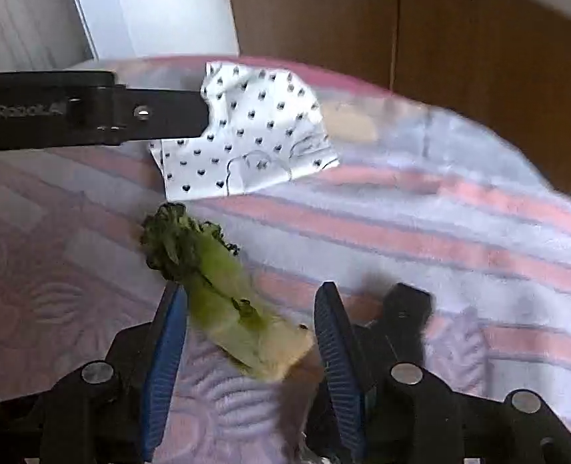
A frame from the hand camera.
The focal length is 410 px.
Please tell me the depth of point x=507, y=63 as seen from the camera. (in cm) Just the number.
27.8
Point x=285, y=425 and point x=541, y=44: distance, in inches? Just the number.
11.7
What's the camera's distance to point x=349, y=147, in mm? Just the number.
208
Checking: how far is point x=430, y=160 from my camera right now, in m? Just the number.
0.196
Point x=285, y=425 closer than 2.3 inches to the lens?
No.
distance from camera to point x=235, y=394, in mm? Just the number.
142
